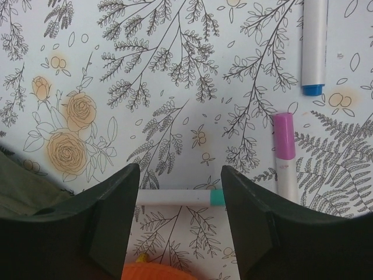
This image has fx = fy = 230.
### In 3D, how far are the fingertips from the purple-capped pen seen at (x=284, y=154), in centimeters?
roughly 7.1 cm

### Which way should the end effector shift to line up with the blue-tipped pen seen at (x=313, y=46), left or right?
For the blue-tipped pen seen at (x=313, y=46), it's right.

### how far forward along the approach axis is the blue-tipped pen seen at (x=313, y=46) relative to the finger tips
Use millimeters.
Roughly 50 mm ahead of the tips.

